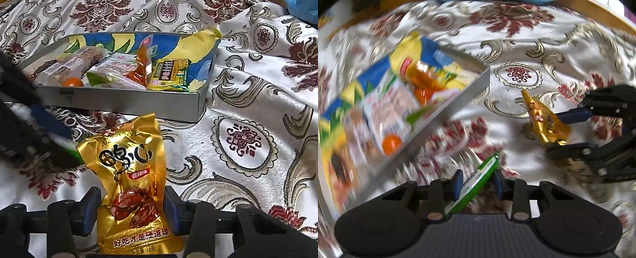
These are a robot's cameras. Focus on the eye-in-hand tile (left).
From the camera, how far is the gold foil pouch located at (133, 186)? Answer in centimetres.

about 13.1 cm

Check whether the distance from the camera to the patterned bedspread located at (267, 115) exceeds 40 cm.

no

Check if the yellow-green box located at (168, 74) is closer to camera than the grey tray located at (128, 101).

no

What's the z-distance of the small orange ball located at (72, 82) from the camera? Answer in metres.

about 0.289 m

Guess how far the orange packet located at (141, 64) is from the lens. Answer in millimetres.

about 290 mm

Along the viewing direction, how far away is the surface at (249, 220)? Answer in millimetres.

about 79 mm

